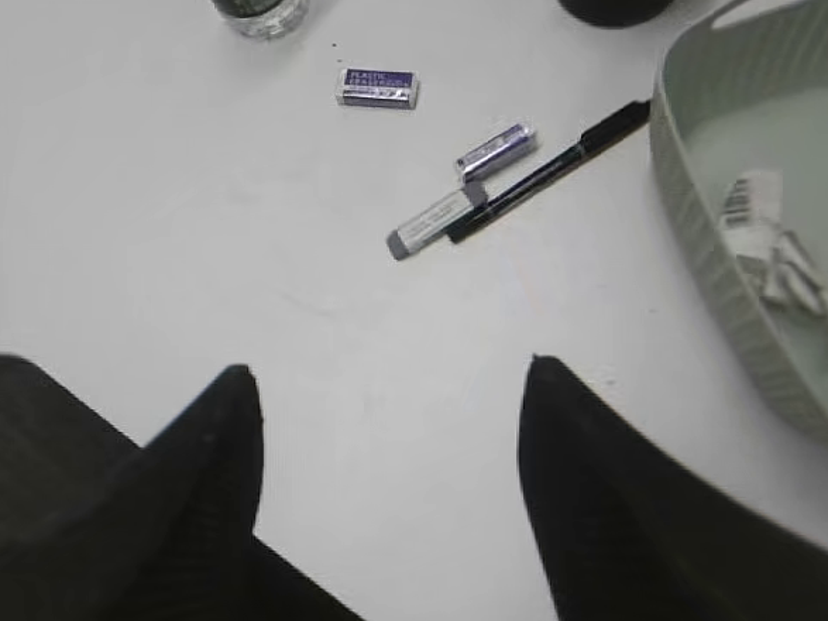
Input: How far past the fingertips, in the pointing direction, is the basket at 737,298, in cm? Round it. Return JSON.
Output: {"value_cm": 16}
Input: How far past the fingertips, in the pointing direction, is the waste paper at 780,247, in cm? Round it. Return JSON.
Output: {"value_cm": 21}
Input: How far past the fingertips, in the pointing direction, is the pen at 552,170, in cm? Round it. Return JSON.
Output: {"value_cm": 27}
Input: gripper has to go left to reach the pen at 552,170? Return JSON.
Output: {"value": false}
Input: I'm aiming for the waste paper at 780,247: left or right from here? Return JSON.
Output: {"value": "right"}
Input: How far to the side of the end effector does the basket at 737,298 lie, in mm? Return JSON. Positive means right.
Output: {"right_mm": 149}
